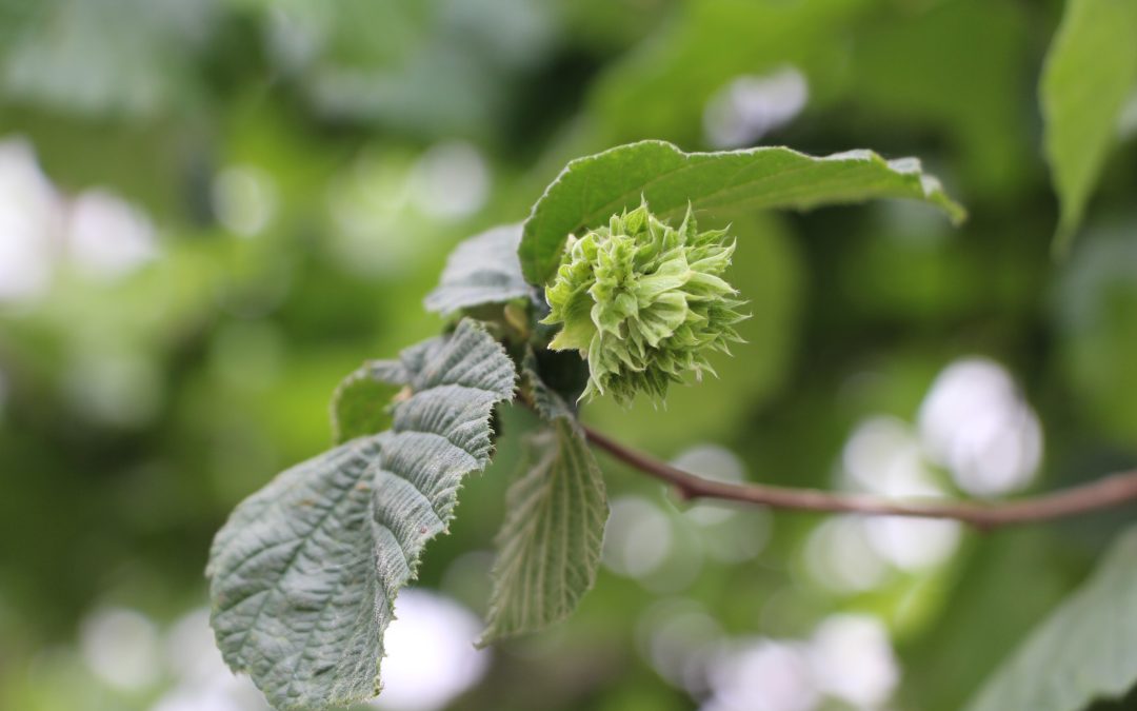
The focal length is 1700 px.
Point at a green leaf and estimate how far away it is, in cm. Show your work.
Pixel: (709, 189)
Opposite edges: (535, 206), (934, 179)
Size in pixels = √((934 − 535)² + (206 − 179)²) = 400 px
Physical size ≈ 7.7 cm
Distance from the camera = focal length × physical size / size in pixels = 1700 × 7.7 / 400 = 32.7 cm
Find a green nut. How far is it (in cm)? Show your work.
Pixel: (643, 303)
Opposite edges: (555, 350), (733, 250)
Size in pixels = √((733 − 555)² + (350 − 250)²) = 204 px
Physical size ≈ 3.7 cm
Distance from the camera = focal length × physical size / size in pixels = 1700 × 3.7 / 204 = 30.8 cm
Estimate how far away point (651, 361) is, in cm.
30.6
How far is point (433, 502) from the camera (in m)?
0.312
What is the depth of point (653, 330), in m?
0.299
